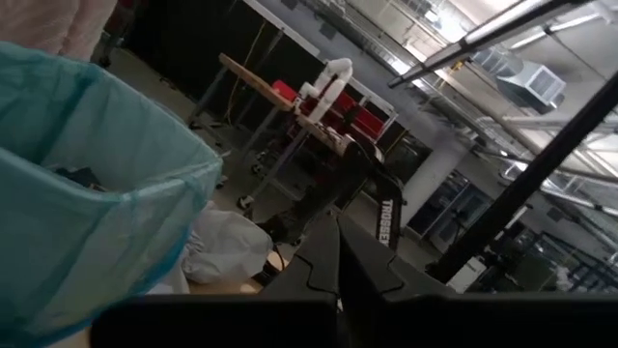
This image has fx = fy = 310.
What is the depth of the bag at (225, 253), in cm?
57.6
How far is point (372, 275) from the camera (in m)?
0.07
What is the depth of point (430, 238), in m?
4.92
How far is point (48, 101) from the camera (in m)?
0.31
